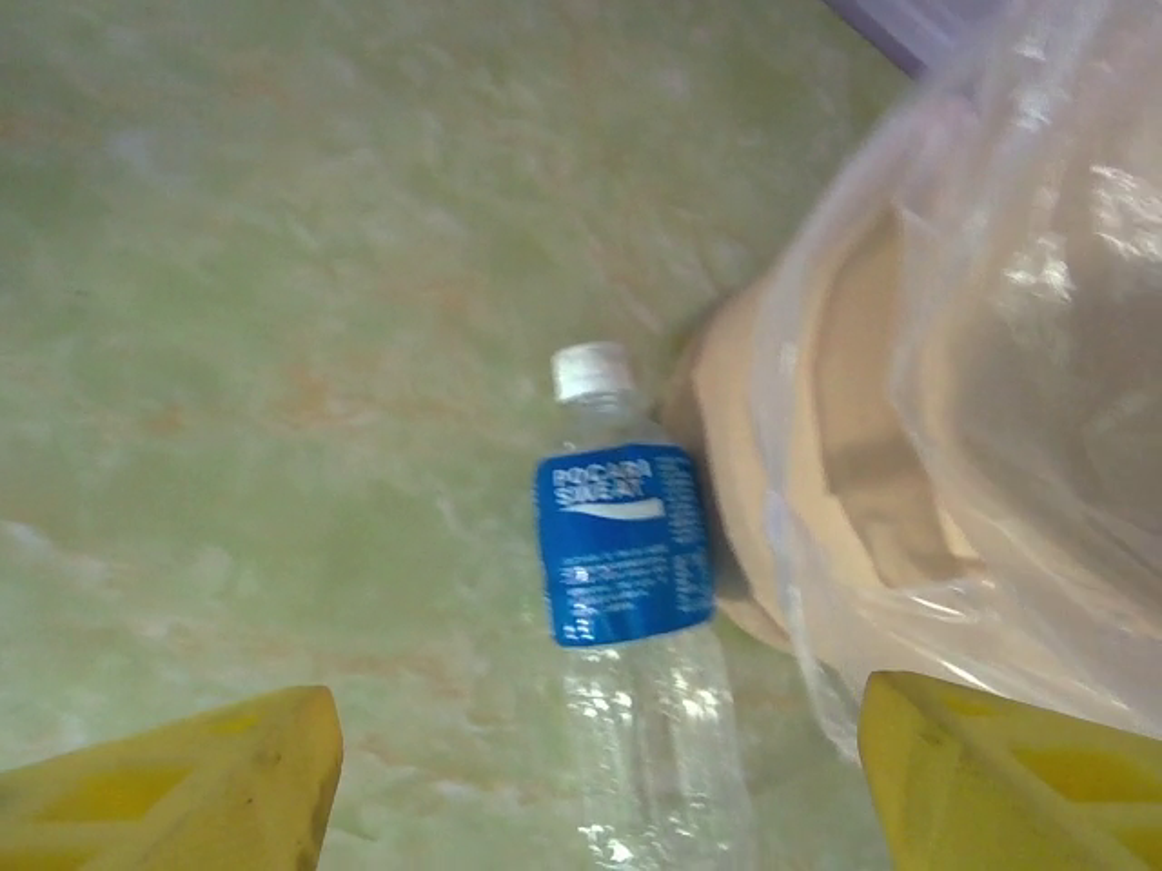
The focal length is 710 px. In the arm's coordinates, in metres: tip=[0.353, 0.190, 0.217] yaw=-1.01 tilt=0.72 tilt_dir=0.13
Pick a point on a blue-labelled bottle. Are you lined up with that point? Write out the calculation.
Blue-labelled bottle: pixel (620, 508)
Where the gripper would land if lowered vertically: (425, 632)
Offset right in the image ≈ 0.060 m
Offset up in the image ≈ 0.043 m
Image right, in the arm's axes = (cos(yaw), sin(yaw)) = (cos(-1.01), sin(-1.01)) = (0.532, -0.847)
Image up, in the arm's axes = (-sin(yaw), cos(yaw)) = (0.847, 0.532)
Move = offset right × image right + offset up × image up = 0.060 × (0.532, -0.847) + 0.043 × (0.847, 0.532) = (0.068, -0.028) m
Goal = tip + move = (0.353, 0.190) + (0.068, -0.028) = (0.421, 0.162) m
Length of the move = √(0.068² + (-0.028)²) = 0.074 m
Lined up (within 0.02 m)? 0.074 ≥ 0.02, so no
